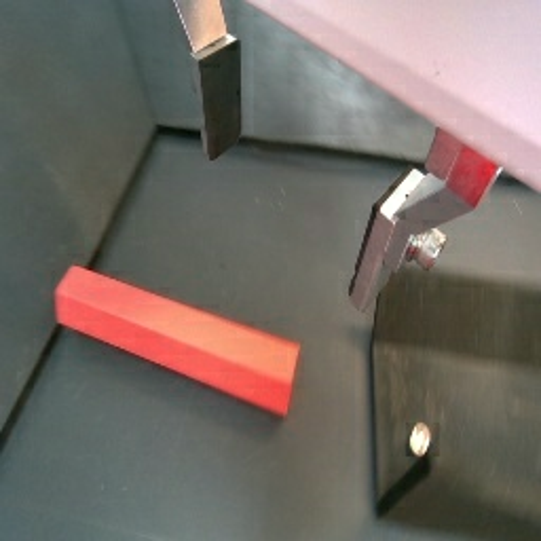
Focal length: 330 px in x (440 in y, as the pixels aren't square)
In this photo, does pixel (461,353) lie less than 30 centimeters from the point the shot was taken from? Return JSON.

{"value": true}

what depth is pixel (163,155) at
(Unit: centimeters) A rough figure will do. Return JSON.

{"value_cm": 31}

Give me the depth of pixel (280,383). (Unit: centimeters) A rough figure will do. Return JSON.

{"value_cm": 18}

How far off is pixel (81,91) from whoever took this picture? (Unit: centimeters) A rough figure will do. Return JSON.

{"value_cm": 26}

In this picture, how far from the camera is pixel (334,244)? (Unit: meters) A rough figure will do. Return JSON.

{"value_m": 0.26}

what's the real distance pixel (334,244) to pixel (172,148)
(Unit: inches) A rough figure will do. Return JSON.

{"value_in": 7}

